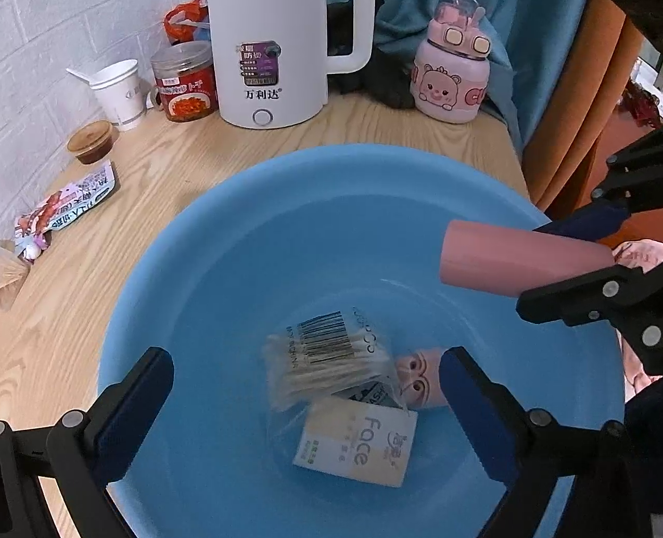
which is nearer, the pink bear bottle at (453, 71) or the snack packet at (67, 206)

The snack packet

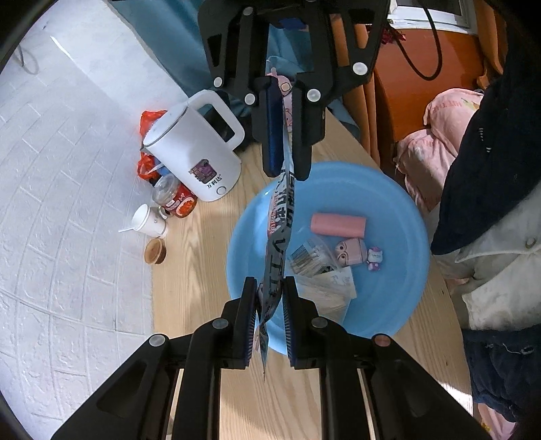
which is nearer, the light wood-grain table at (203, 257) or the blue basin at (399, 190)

The blue basin

